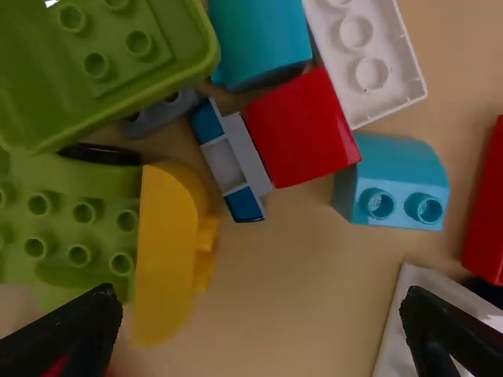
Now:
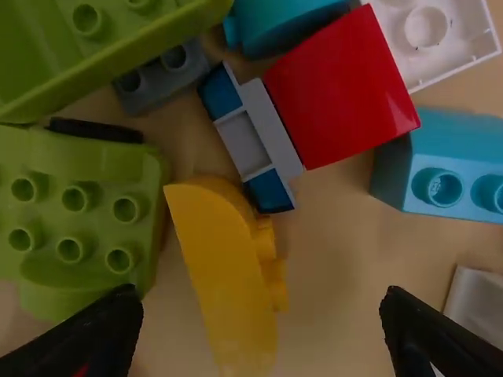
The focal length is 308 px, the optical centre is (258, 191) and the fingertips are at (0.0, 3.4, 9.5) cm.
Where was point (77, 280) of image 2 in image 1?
[85, 281]
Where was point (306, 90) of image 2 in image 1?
[275, 127]
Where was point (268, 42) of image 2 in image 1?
[246, 85]
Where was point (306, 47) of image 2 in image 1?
[276, 95]
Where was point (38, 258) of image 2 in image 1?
[50, 263]
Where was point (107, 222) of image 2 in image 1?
[111, 232]
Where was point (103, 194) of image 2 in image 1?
[107, 208]
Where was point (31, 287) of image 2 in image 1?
[46, 287]
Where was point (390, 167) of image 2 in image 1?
[344, 187]
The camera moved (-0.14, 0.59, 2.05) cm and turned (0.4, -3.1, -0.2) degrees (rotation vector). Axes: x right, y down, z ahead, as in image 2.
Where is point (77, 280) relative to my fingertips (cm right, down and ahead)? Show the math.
Same point in image 1: (85, 281)
Lens distortion: small
Without the rotation = (85, 281) rotated by (-0.4, 3.1, 0.2) degrees = (106, 280)
Parallax in x = 106 - 77 = 29 px
Pixels from centre = 106 - 258 = -152 px
Depth = (focal length · move right - pixels from centre · move ahead) / parallax = (308 · (-0.14) - (-152) · 2.05) / 29 = (-43.12 - (-311.6)) / 29 = 268.48 / 29 = 9.3 cm
Right of the camera = (x - centre x) · depth / focal length = (77 - 258) · 9.3 / 308 = -5.5 cm
Down from the camera = (y - centre y) · depth / focal length = (280 - 191) · 9.3 / 308 = 2.7 cm
From the fingertips = (right, down, depth) - fingertips = (-5.5, 2.7, 9.3) - (0.0, 3.4, 9.5) = (-5.5, -0.7, -0.2) cm
Between the fingers? no
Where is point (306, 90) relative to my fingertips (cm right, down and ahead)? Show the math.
Same point in image 1: (275, 127)
Lens distortion: small
Without the rotation = (275, 127) rotated by (-0.4, 3.1, 0.2) degrees = (292, 129)
Parallax in y = 129 - 90 = 39 px
Pixels from centre = 129 - 191 = -62 px
Depth = (focal length · move down - pixels from centre · move ahead) / parallax = (308 · 0.59 - (-62) · 2.05) / 39 = (181.72 - (-127.1)) / 39 = 308.82 / 39 = 7.9 cm
Right of the camera = (x - centre x) · depth / focal length = (306 - 258) · 7.9 / 308 = 1.2 cm
Down from the camera = (y - centre y) · depth / focal length = (90 - 191) · 7.9 / 308 = -2.6 cm
From the fingertips = (right, down, depth) - fingertips = (1.2, -2.6, 7.9) - (0.0, 3.4, 9.5) = (1.2, -6.0, -1.6) cm
Between the fingers? no
